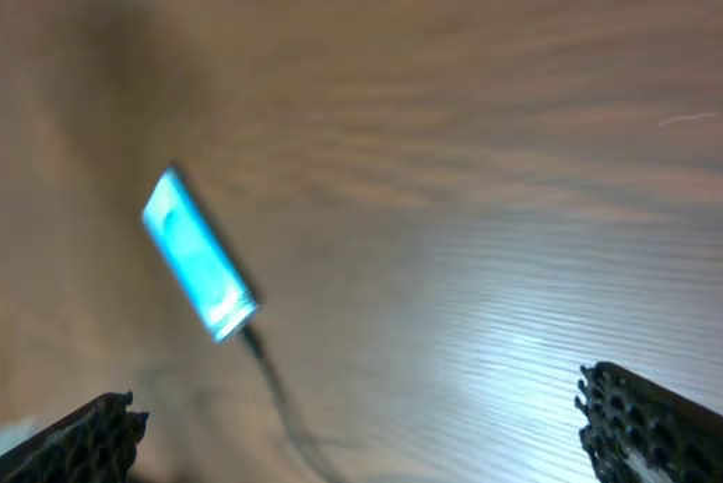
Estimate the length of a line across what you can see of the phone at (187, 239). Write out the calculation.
Physical size ≈ 14.4 cm
Endpoints: (156, 186), (239, 327)
Apparent size = √((239 - 156)² + (327 - 186)²) = 164 px
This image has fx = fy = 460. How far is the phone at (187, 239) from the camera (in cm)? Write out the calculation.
Depth = focal length × physical size / apparent size = 460 × 14.4 / 164 = 40.4 cm
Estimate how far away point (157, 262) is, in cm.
44.2
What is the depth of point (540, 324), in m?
0.235
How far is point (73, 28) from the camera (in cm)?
43.4
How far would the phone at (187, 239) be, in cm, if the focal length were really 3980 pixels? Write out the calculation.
Depth = focal length × physical size / apparent size = 3980 × 14.4 / 164 = 349.5 cm
